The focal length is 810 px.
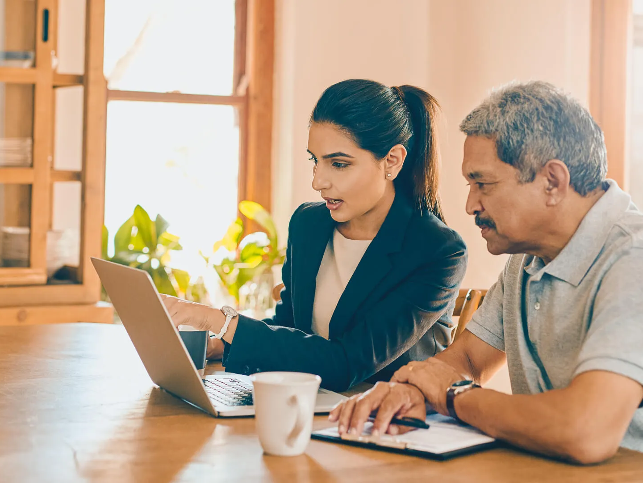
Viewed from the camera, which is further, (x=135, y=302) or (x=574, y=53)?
(x=574, y=53)

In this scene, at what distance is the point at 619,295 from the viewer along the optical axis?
1.08 metres

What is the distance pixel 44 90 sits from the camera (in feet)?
9.64

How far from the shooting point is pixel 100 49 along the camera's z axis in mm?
2972

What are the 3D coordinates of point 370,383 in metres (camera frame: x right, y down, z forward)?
(0.10, 0.28, 1.58)

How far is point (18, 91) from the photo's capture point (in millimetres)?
2926

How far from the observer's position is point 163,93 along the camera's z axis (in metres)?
3.75

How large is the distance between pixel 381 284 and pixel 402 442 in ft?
2.25

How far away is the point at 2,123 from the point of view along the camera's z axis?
2910 mm

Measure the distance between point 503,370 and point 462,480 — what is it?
2.73 metres

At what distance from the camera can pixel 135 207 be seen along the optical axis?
350cm

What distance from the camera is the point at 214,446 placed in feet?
3.24

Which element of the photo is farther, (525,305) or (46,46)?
(46,46)

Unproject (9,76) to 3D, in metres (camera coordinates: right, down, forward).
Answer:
(-1.10, -0.58, 2.91)

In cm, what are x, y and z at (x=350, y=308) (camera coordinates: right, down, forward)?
(6, 14, 168)

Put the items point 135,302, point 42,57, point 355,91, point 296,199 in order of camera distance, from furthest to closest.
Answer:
point 296,199 → point 42,57 → point 355,91 → point 135,302

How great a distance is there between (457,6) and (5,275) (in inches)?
87.2

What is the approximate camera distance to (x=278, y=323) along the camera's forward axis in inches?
77.4

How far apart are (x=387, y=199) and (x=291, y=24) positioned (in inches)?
81.7

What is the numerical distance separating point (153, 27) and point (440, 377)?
2.95 m

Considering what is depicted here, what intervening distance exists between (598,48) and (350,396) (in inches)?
85.7

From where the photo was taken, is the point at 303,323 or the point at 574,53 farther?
the point at 574,53

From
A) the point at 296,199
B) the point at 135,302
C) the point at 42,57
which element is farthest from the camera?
the point at 296,199
